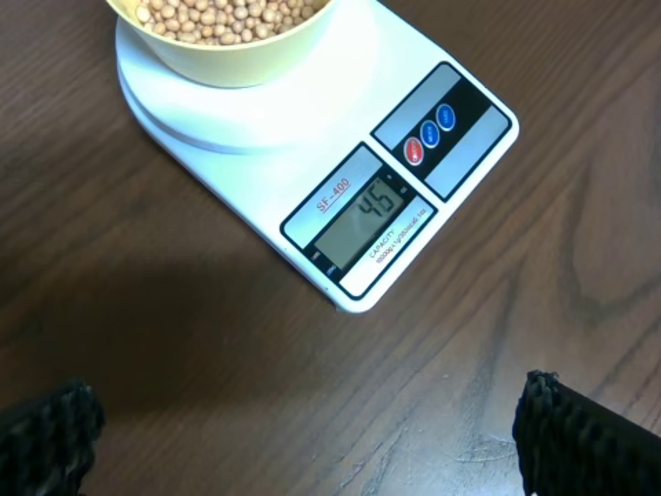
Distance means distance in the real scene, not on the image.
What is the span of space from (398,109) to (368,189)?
0.051m

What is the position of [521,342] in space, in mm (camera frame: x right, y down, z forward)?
(101, 50, 240)

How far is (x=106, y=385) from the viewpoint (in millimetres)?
217

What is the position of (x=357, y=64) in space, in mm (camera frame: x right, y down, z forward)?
(15, -102, 248)

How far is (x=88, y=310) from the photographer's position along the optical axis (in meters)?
0.226

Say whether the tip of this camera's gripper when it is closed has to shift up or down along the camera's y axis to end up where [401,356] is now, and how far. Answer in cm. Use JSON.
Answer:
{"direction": "down", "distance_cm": 2.2}

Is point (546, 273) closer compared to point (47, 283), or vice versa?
point (47, 283)

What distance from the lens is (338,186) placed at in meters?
0.234

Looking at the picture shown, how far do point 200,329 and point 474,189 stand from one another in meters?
0.172

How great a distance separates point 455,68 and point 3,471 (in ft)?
0.877

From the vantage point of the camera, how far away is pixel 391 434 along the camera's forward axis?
222mm

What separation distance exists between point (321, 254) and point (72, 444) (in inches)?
5.95

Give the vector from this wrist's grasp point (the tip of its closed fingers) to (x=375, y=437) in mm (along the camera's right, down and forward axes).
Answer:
(27, 59, 126)

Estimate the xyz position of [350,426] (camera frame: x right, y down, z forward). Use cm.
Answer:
(1.0, 8.8, 22.1)

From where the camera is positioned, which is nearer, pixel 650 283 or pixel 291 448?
pixel 291 448

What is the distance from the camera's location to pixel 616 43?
11.83 inches

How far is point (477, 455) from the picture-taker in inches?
8.76

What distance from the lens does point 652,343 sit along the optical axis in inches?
9.67

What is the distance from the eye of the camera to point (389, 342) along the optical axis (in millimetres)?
234

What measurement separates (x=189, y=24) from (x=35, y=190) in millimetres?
126

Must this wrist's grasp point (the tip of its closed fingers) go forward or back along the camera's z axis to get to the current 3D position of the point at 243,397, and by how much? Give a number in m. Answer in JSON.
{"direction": "forward", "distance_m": 0.126}

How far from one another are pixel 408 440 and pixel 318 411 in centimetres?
4.6

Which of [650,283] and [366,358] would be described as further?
[650,283]

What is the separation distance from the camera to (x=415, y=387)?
22.9cm

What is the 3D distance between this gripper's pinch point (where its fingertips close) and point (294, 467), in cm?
14.0
